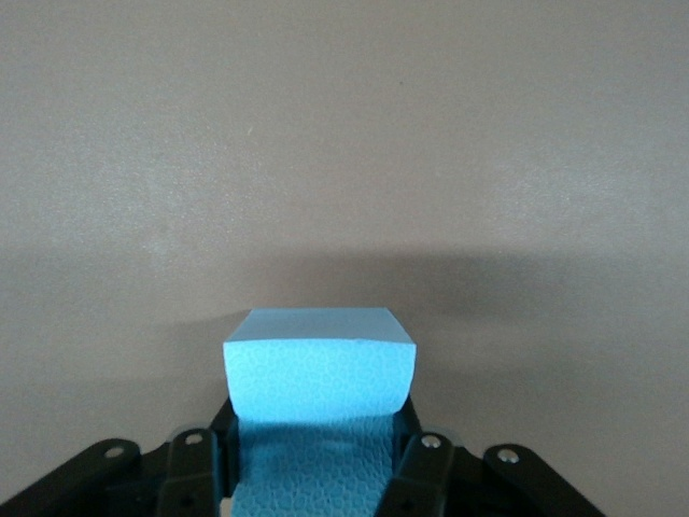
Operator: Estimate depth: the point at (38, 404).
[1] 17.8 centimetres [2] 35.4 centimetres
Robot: 1
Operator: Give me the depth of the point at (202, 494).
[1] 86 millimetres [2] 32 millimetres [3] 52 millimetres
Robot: 1
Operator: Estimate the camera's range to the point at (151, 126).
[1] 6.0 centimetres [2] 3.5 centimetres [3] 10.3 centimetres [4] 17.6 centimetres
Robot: 4
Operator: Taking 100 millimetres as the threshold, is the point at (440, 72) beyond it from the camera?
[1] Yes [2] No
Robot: 1
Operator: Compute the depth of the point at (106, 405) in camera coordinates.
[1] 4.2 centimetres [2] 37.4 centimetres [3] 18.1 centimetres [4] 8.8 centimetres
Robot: 3
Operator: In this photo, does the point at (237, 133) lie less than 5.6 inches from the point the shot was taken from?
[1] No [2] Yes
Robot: 1
